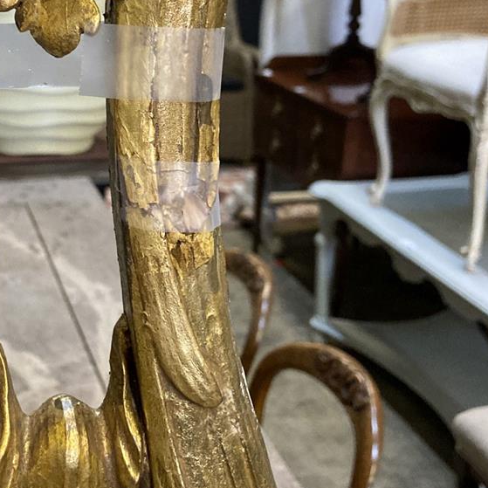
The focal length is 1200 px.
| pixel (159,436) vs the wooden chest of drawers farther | the wooden chest of drawers |
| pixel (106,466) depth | 1.4 meters |
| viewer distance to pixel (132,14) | 1.3 meters |
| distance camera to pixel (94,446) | 1.4 meters |
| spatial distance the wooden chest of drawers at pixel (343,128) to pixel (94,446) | 2.3 meters |
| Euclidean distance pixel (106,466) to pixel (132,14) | 0.5 meters |
